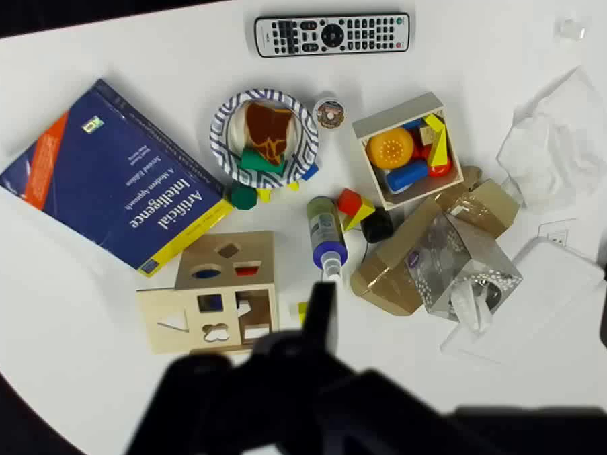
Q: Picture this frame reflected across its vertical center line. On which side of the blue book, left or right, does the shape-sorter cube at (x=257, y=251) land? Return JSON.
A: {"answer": "left"}
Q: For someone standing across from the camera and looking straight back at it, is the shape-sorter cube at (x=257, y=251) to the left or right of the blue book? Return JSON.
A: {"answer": "left"}
